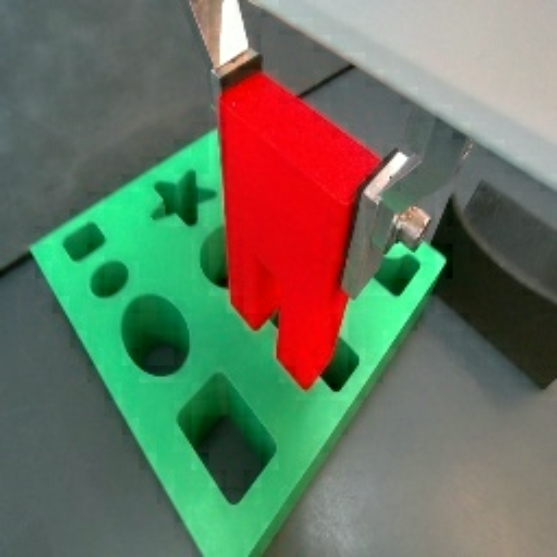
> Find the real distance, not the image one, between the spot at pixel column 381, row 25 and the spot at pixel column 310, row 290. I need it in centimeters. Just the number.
8.4
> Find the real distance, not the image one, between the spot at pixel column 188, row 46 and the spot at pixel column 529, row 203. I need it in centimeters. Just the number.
41.6
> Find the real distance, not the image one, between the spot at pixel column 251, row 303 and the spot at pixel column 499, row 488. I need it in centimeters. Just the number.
20.1
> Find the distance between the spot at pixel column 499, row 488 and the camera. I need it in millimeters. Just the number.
233
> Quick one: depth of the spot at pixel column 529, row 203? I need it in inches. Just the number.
15.2
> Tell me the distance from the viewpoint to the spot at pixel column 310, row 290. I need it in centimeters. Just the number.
14.1
